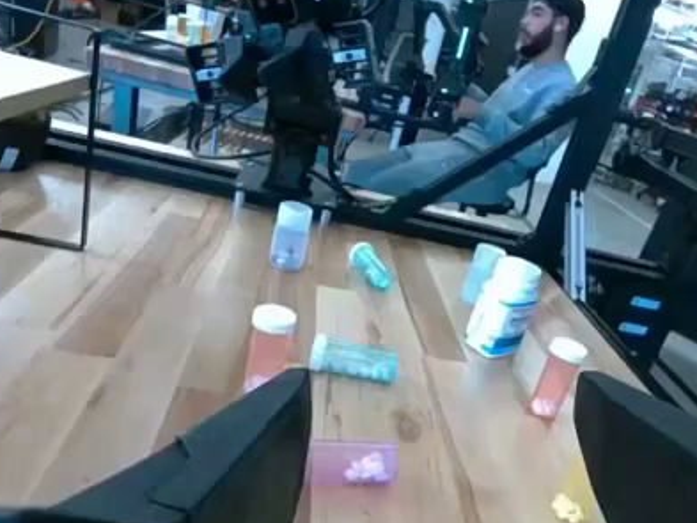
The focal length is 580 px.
Q1. Hit the white bottle at (x=499, y=318) sideways toward the nearest side edge of the frame. Which way is that, left or right?
a) left
b) right
A1. b) right

Q2. If this photo were rotated 90 degrees clockwise, would the white bottle at (x=499, y=318) be above or below the white cap at (x=275, y=320)?
a) above
b) below
A2. b) below

